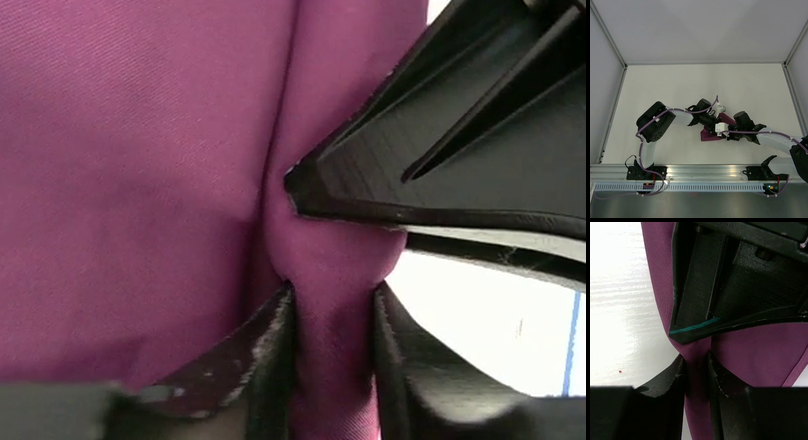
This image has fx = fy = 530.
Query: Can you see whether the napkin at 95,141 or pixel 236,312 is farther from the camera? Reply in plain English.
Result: It would be pixel 236,312.
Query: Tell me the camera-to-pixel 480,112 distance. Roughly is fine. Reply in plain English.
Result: About 11 cm.
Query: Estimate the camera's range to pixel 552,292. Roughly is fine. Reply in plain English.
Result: Somewhere near 27 cm.
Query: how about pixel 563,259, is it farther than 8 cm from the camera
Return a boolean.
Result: true
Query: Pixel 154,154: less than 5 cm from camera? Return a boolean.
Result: false
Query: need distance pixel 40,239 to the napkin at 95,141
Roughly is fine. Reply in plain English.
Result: I'd say 2 cm.
